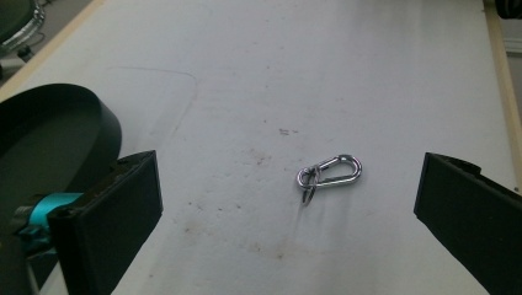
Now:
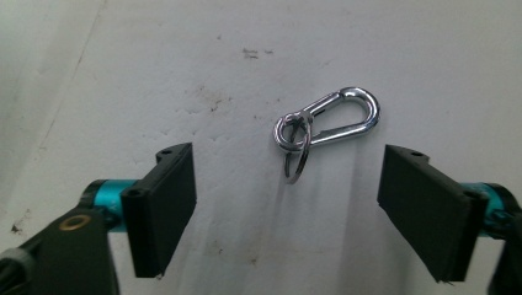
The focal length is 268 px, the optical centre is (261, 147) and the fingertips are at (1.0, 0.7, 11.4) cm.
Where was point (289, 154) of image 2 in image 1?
[305, 191]
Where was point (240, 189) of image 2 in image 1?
[274, 212]
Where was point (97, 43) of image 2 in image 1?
[188, 119]
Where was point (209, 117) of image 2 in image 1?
[256, 167]
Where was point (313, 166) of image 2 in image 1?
[320, 200]
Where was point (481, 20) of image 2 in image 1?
[424, 120]
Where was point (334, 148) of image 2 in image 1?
[333, 189]
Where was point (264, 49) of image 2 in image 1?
[292, 130]
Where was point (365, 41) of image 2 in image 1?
[354, 128]
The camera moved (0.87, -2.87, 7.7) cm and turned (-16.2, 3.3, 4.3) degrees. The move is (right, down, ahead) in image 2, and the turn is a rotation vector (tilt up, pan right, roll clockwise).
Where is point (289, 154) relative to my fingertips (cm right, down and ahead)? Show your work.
Match in image 1: (305, 191)
Lens distortion: small
Without the rotation = (305, 191) rotated by (16.2, -3.3, -4.3) degrees = (289, 112)
Parallax in y = 112 − 154 = -42 px
Pixels from centre = 112 − 147 = -35 px
Depth = (focal length × move down − pixels from centre × move ahead) / parallax = (268 × (-2.87) − (-35) × 7.7) / (-42) = (-769.16 − (-269.5)) / (-42) = -499.66 / (-42) = 11.9 cm
Right of the camera = (x − centre x) × depth / focal length = (289 − 261) × 11.9 / 268 = 1.2 cm
Down from the camera = (y − centre y) × depth / focal length = (154 − 147) × 11.9 / 268 = 0.3 cm
From the fingertips = (right, down, depth) − fingertips = (1.2, 0.3, 11.9) − (1.0, 0.7, 11.4) = (0.2, -0.4, 0.5) cm
Between the fingers? maybe
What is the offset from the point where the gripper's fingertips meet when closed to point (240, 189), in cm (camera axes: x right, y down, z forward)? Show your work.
Match in image 1: (274, 212)
Lens distortion: small
Without the rotation = (274, 212) rotated by (16.2, -3.3, -4.3) degrees = (260, 134)
Parallax in y = 134 − 189 = -55 px
Pixels from centre = 134 − 147 = -13 px
Depth = (focal length × move down − pixels from centre × move ahead) / parallax = (268 × (-2.87) − (-13) × 7.7) / (-55) = (-769.16 − (-100.1)) / (-55) = -669.06 / (-55) = 12.2 cm
Right of the camera = (x − centre x) × depth / focal length = (240 − 261) × 12.2 / 268 = -1.0 cm
Down from the camera = (y − centre y) × depth / focal length = (189 − 147) × 12.2 / 268 = 1.9 cm
From the fingertips = (right, down, depth) − fingertips = (-1.0, 1.9, 12.2) − (1.0, 0.7, 11.4) = (-2.0, 1.2, 0.8) cm
Between the fingers? maybe
